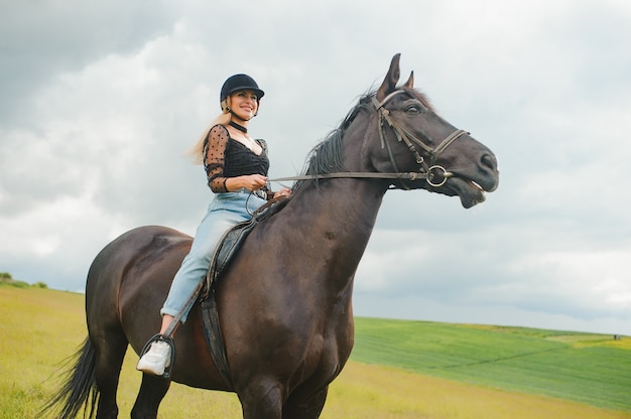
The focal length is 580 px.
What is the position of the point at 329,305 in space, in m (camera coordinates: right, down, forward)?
(0.11, 0.77, 4.63)

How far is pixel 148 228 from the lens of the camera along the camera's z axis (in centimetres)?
702

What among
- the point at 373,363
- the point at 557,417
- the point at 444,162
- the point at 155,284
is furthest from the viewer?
the point at 373,363

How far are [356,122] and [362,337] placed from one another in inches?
1213

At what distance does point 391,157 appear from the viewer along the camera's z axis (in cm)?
452

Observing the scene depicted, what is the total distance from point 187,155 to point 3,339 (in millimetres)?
13182

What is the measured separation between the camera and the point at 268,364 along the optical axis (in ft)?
14.7

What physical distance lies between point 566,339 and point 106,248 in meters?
29.9

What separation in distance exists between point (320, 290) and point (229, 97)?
2116 millimetres

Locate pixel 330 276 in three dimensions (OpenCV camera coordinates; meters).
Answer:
(0.12, 0.53, 4.59)

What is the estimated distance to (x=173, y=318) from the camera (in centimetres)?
491

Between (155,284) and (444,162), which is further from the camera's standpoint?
(155,284)

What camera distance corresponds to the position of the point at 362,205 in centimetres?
457

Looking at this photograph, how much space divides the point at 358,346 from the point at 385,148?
27891 mm

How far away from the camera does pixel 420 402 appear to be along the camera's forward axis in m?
15.3

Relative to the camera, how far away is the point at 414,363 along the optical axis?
2781cm

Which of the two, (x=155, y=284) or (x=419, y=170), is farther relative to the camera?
(x=155, y=284)

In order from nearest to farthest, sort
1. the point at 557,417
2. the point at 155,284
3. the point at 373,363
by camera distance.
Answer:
the point at 155,284 → the point at 557,417 → the point at 373,363

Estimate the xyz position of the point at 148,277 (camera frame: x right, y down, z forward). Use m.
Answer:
(-1.73, 0.70, 5.96)

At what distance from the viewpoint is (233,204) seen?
5.33 metres

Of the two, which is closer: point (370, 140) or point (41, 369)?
point (370, 140)

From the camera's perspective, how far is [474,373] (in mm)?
25656

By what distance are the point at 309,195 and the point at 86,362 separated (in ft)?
14.1
